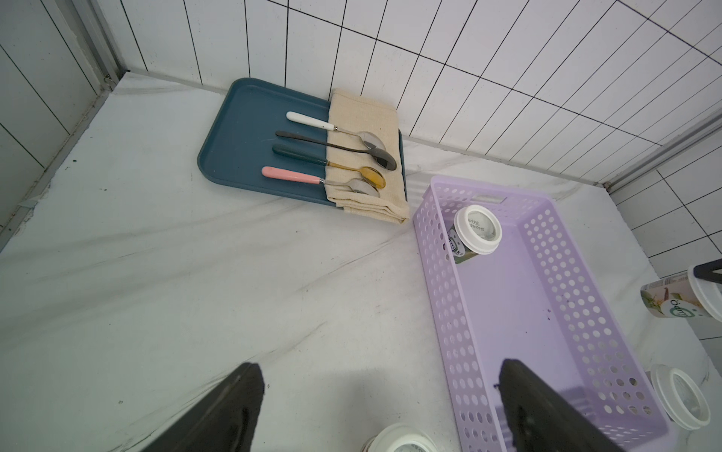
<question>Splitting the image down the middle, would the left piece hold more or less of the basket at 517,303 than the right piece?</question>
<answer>Less</answer>
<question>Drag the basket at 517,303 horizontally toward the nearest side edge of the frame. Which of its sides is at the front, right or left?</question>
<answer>Right</answer>
